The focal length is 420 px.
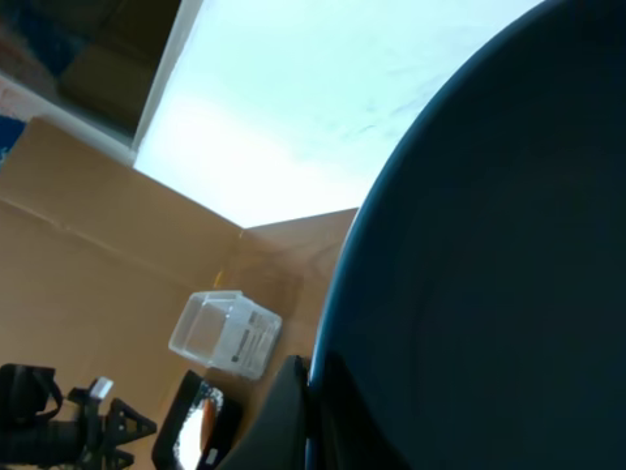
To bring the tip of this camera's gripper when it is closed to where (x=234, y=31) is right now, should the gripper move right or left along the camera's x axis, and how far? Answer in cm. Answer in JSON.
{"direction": "left", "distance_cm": 7.6}

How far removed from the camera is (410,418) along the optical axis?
115 mm

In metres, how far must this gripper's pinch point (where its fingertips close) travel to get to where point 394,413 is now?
0.03

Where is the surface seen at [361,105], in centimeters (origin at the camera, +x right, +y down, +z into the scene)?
(5.1, -13.5, 44.1)

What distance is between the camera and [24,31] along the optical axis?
34.33 inches

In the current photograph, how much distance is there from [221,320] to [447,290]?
0.92 meters

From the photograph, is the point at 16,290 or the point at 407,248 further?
the point at 16,290

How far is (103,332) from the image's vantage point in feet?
3.51

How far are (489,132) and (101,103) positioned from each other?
1.01m

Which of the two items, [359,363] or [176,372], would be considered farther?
[176,372]

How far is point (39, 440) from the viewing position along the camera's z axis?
0.55 meters

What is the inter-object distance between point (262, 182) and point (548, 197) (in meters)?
0.70

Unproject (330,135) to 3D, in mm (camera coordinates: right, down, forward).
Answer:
(21, -124, 526)

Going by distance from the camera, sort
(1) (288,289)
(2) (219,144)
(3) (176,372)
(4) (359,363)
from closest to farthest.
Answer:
(4) (359,363), (2) (219,144), (1) (288,289), (3) (176,372)

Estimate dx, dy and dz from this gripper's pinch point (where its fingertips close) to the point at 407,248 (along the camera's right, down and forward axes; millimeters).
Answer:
(27, -31, 14)

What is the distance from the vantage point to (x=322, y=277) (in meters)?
0.71

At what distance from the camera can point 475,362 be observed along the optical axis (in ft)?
0.40

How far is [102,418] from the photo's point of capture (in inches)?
23.61

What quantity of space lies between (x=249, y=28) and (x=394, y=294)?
37.7cm

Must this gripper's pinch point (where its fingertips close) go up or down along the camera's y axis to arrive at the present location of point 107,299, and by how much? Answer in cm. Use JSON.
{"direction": "down", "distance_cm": 13.3}

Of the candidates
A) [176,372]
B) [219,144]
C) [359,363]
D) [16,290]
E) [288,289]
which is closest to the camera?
[359,363]

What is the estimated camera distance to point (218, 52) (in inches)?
18.42

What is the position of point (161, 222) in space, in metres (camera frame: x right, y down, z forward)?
(-0.417, -0.034, 1.148)

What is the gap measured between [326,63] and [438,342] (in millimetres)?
345

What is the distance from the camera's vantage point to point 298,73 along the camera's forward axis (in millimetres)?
438

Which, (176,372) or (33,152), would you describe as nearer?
(33,152)

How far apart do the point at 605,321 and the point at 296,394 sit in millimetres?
115
